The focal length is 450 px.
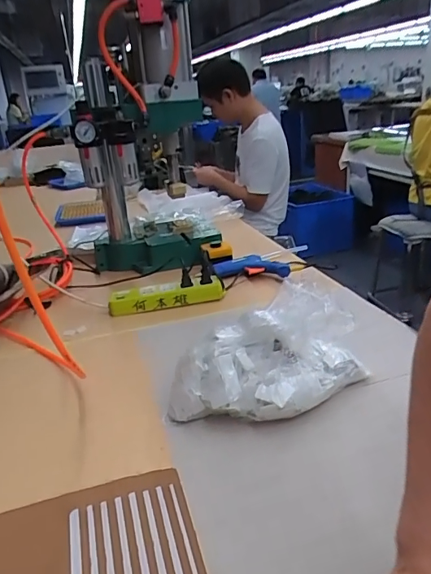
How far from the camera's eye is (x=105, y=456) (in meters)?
0.551

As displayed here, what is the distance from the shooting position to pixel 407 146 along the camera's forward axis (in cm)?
242.1

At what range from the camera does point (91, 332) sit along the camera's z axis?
0.884m

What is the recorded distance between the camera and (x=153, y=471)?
0.536m

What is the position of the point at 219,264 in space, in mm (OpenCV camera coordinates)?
(9, -54, 1103)

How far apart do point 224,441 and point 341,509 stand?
0.160m

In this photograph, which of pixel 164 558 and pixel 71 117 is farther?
pixel 71 117

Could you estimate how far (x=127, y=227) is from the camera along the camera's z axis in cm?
138.9

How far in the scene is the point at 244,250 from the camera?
168.3cm

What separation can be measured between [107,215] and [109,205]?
0.037 metres

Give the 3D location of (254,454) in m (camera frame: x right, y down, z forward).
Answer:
(0.048, 0.208, 0.563)

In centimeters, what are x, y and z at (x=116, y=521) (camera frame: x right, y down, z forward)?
(-10.4, 24.7, 47.7)

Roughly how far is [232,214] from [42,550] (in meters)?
1.270

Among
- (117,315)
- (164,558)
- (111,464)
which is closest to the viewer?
(164,558)

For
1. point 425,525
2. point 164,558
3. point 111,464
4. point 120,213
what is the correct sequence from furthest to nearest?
point 120,213 > point 111,464 > point 164,558 > point 425,525

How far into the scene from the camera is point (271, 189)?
6.405 ft

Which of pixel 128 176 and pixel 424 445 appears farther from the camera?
pixel 128 176

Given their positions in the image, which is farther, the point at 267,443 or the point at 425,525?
the point at 267,443

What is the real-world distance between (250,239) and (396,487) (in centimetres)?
122.4

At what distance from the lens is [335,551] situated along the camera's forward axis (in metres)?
0.455

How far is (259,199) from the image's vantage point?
75.49 inches

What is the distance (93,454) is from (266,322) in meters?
0.273

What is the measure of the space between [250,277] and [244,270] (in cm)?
2.5
